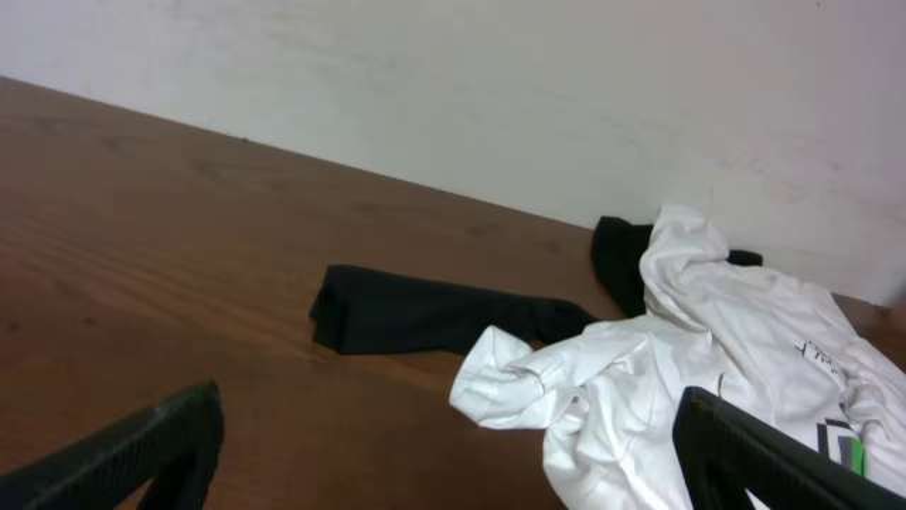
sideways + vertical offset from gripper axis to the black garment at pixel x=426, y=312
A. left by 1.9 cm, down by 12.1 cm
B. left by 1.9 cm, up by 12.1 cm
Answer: A. left by 1.9 cm, down by 12.1 cm
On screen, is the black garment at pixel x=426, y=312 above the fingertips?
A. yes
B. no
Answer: A. yes
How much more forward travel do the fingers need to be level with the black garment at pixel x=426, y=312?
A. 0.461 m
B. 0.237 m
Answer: B. 0.237 m
